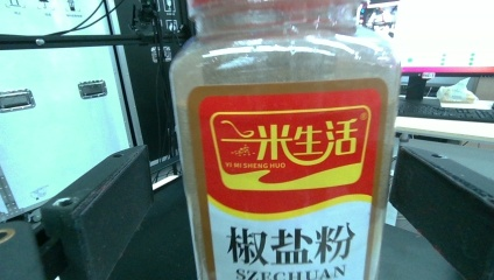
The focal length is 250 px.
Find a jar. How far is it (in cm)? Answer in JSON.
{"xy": [286, 74], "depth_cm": 6.9}
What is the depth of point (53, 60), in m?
1.416
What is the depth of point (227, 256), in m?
0.085
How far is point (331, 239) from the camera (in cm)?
8.3
